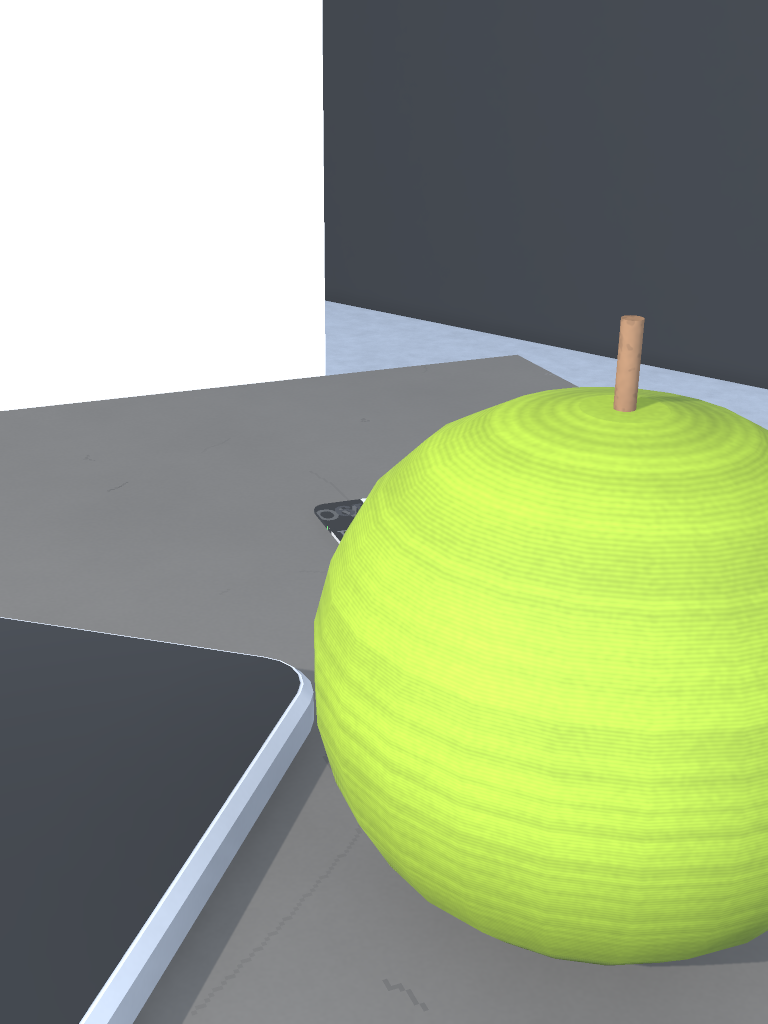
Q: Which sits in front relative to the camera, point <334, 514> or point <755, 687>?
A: point <755, 687>
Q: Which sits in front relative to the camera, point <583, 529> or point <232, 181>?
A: point <583, 529>
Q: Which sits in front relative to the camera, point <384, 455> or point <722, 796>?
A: point <722, 796>
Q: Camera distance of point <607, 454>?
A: 127 millimeters
